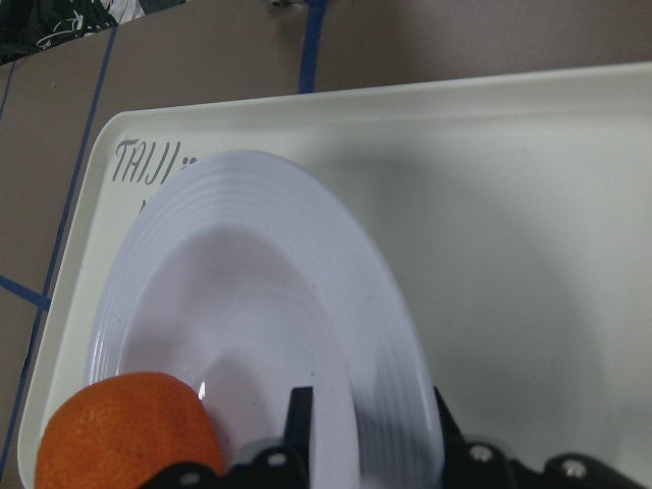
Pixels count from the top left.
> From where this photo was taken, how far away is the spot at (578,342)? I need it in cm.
It's roughly 14.8 cm from the lens.
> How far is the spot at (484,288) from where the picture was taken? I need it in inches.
The camera is 6.6 in from the spot at (484,288).
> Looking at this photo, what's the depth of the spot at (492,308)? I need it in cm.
Looks like 16.5 cm.
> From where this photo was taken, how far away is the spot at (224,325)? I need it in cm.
About 19.6 cm.
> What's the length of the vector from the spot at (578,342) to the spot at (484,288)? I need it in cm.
roughly 3.4 cm
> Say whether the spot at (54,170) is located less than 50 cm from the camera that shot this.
Yes.
